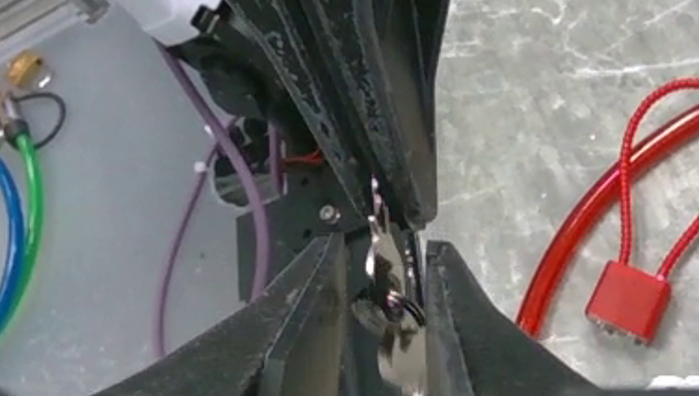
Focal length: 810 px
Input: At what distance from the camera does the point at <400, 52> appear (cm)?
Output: ~14.6 centimeters.
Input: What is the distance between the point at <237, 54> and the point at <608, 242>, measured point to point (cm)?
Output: ~22.9 centimeters.
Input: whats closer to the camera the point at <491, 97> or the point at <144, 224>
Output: The point at <491, 97>.
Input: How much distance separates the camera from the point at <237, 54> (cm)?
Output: ~45.3 centimeters.
